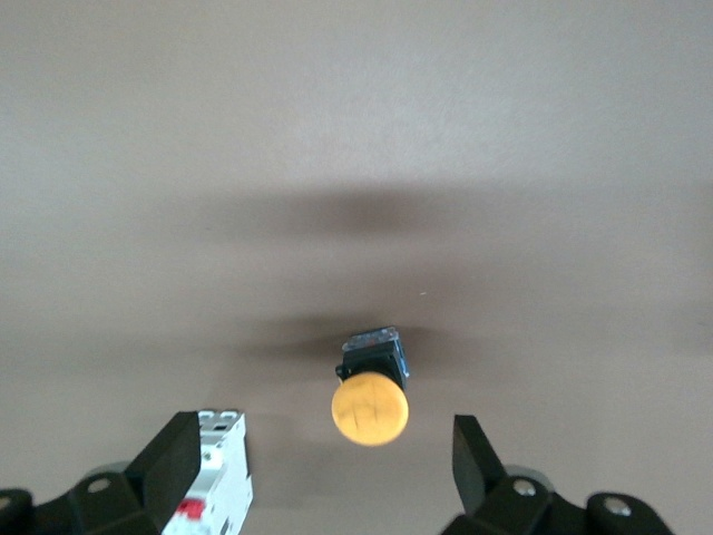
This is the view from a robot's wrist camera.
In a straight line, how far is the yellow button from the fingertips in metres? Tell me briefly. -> 0.056 m from the fingertips.
